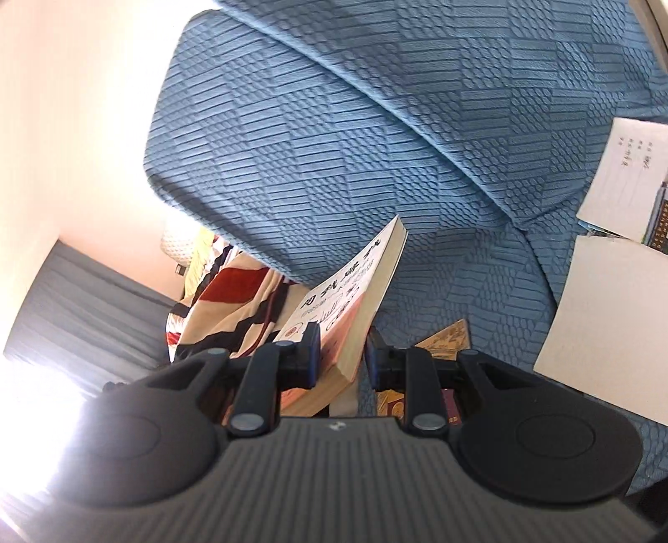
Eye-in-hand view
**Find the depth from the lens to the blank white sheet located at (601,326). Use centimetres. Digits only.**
21.6

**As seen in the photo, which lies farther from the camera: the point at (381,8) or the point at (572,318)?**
point at (572,318)

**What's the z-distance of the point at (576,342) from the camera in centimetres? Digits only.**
23.6

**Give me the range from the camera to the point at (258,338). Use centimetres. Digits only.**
55.2

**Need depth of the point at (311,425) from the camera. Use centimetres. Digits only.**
5.8

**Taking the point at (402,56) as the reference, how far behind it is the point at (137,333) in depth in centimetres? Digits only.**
232.0

